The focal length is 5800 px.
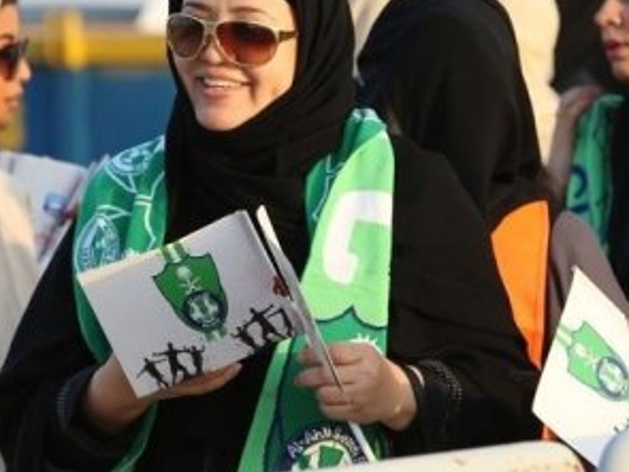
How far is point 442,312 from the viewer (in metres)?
8.47

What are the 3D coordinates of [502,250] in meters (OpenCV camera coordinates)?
(0.31, 0.02, 9.66)

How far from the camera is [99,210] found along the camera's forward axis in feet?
28.2

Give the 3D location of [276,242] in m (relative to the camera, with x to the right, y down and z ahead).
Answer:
(-0.05, 0.01, 7.58)

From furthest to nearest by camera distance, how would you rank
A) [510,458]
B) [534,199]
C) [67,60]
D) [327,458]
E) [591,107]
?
[67,60] → [591,107] → [534,199] → [327,458] → [510,458]

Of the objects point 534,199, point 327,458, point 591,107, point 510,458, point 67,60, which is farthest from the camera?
point 67,60

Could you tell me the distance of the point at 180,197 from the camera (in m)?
8.62

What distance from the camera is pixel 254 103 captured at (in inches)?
334

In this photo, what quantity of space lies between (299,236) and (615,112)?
4.98 meters

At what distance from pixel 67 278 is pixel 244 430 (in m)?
0.53

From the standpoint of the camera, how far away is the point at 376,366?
798 cm

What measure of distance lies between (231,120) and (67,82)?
2143 centimetres

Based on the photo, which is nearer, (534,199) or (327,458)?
(327,458)

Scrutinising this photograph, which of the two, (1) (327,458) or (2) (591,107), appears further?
(2) (591,107)

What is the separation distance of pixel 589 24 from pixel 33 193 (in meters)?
4.38

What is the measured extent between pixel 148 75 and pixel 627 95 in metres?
17.3

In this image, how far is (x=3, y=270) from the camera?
456 inches

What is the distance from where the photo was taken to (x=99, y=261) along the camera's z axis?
27.9 ft

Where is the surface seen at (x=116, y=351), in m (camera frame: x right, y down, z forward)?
(-0.27, 0.16, 7.98)

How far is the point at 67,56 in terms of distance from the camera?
1179 inches

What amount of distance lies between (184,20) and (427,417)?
726 millimetres

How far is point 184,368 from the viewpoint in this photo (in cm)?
790

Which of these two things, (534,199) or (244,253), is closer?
(244,253)
